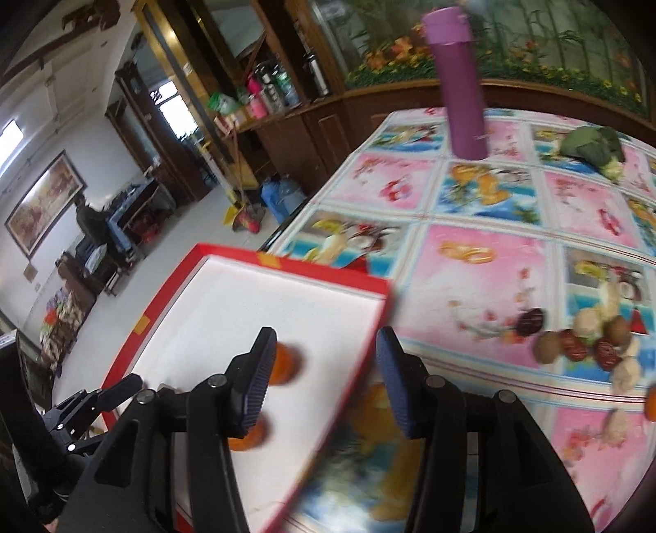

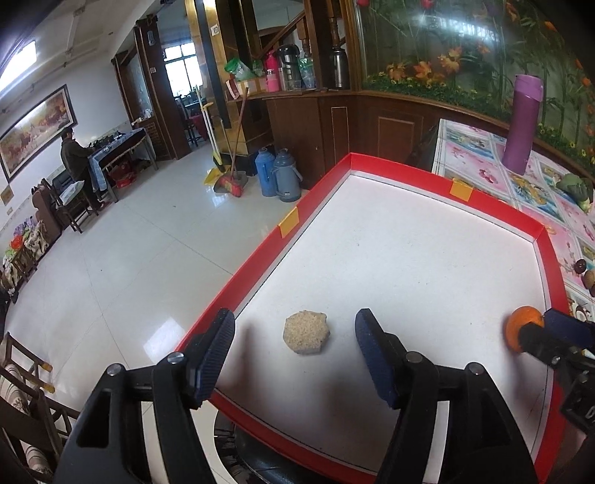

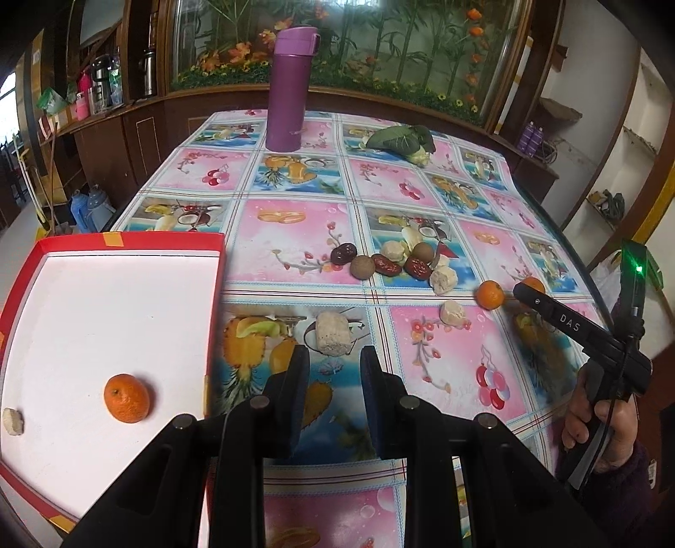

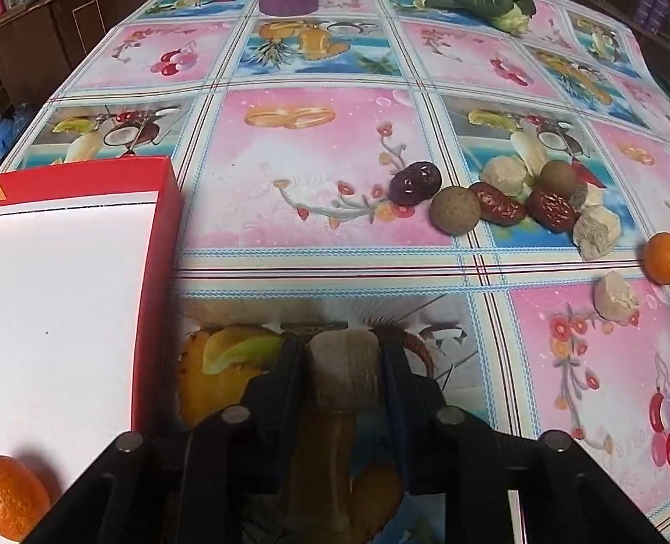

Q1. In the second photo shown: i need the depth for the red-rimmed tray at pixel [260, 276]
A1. Around 0.157 m.

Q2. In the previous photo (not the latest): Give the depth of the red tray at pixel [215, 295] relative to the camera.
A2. Around 0.173 m.

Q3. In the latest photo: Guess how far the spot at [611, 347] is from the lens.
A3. Around 0.133 m.

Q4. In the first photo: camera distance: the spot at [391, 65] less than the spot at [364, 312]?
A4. No.

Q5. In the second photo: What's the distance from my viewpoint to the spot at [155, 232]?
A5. Around 1.648 m.

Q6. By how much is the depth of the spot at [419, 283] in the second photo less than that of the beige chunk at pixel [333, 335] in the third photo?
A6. 0.049 m.

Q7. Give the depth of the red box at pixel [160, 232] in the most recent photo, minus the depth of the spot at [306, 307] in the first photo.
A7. -0.092 m.

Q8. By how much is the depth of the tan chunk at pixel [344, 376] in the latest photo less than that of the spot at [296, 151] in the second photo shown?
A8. 1.394 m.

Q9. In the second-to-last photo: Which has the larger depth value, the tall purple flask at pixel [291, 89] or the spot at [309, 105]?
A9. The spot at [309, 105].

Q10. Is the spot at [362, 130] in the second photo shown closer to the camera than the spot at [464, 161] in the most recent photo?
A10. No.

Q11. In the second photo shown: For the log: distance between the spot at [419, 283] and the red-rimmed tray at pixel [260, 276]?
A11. Around 0.114 m.

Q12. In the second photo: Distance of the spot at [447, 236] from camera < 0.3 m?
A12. Yes.

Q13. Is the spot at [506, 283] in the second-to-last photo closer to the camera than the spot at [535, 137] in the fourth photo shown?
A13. No.

